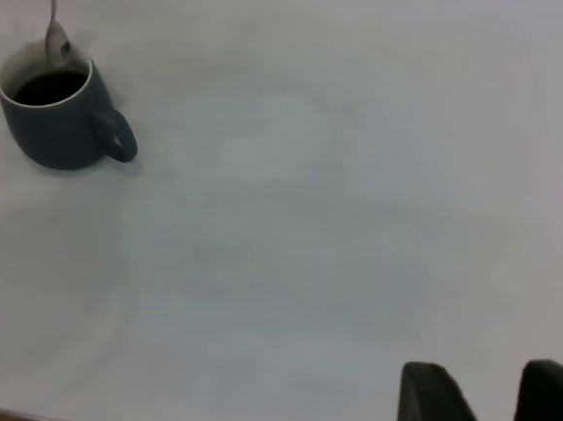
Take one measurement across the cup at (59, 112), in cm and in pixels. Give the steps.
Actual size ≈ 9.6 cm
Edge pixels: (15, 138), (105, 87)
Apparent size = √((105 - 15)² + (138 - 87)²) = 103 px
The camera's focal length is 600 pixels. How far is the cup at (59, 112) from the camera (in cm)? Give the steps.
Distance = focal length · actual size / apparent size = 600 · 9.6 / 103 = 55.9 cm
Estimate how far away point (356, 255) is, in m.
0.535
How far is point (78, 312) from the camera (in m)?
0.502
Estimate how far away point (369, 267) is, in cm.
52.9
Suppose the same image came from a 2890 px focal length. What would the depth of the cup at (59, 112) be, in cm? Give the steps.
Distance = focal length · actual size / apparent size = 2890 · 9.6 / 103 = 269.4 cm
